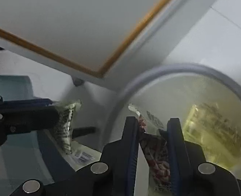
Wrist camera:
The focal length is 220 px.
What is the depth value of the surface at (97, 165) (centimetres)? Roughly 8.5 cm from the viewpoint.
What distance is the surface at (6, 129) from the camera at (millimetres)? 154 mm from the camera.
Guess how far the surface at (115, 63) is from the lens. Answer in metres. Approximately 0.463 m.
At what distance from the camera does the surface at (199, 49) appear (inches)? The camera is 19.0 in from the surface at (199, 49).
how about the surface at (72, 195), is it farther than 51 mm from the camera Yes
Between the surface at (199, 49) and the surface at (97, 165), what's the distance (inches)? About 18.1 in, straight-line.
